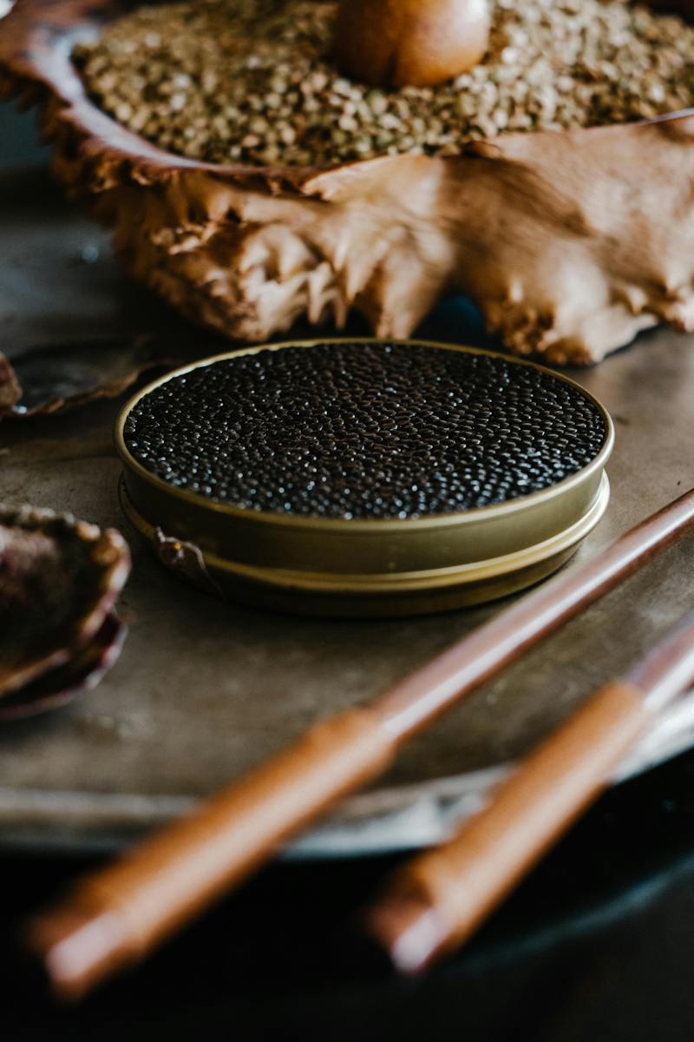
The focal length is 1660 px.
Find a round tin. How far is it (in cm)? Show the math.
Position in the image: (365, 546)
Opposite edges: (128, 517), (585, 533)
Span in pixels = √((585 − 128)² + (533 − 517)²) = 457 px
Physical span ≈ 8.7 cm
Distance from the camera = focal length × physical span ÷ span in pixels = 1660 × 8.7 ÷ 457 = 31.6 cm
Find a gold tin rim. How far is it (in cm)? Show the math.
Position in the image: (364, 524)
Opposite edges: (119, 445), (610, 453)
Span in pixels = √((610 − 119)² + (453 − 445)²) = 491 px
Physical span ≈ 9.3 cm
Distance from the camera = focal length × physical span ÷ span in pixels = 1660 × 9.3 ÷ 491 = 31.4 cm
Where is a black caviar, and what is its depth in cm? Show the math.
Position in the image: (362, 429)
Opposite edges: (125, 433), (604, 429)
Span in pixels = √((604 − 125)² + (433 − 429)²) = 479 px
Physical span ≈ 10.0 cm
Distance from the camera = focal length × physical span ÷ span in pixels = 1660 × 10.0 ÷ 479 = 34.7 cm
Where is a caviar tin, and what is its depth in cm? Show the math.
Position in the image: (377, 533)
Opposite edges: (120, 484), (606, 479)
Span in pixels = √((606 − 120)² + (484 − 479)²) = 486 px
Physical span ≈ 9.5 cm
Distance from the camera = focal length × physical span ÷ span in pixels = 1660 × 9.5 ÷ 486 = 32.4 cm
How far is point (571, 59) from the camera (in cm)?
44.1
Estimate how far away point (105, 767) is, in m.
0.280
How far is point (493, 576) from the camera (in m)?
0.321
